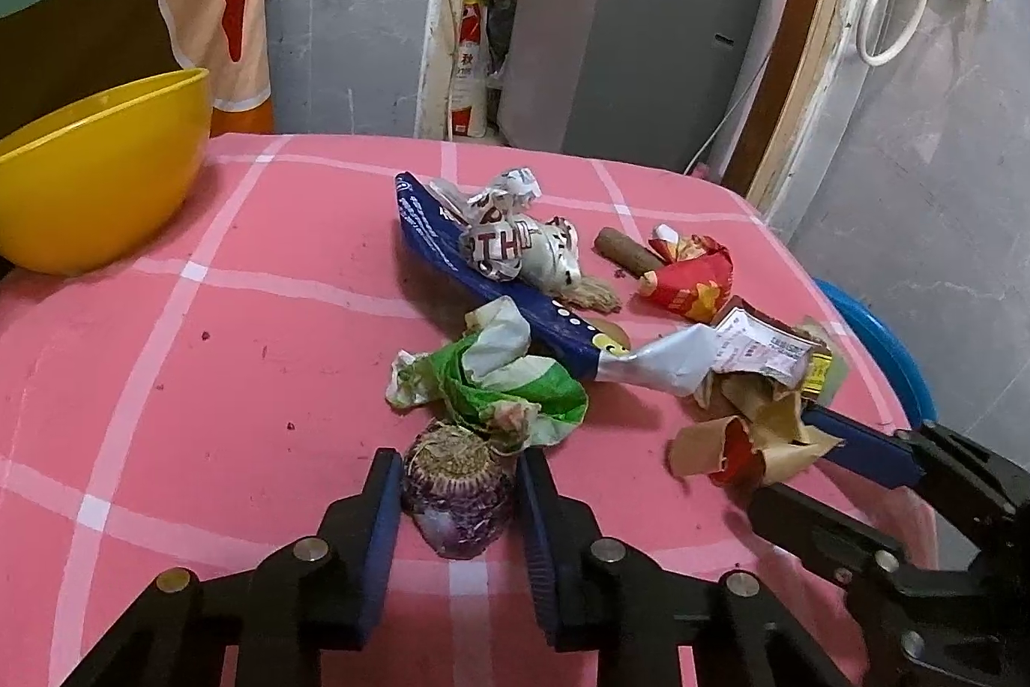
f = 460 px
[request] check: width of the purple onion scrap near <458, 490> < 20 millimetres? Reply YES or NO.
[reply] NO
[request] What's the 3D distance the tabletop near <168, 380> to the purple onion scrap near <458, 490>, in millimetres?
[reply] About 99 millimetres.
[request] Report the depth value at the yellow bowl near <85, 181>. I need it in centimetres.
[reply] That's 12.0 centimetres.
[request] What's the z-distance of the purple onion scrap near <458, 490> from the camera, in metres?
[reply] 0.109 metres, roughly.
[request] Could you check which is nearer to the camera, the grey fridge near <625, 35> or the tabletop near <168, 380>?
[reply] Looks like the tabletop.
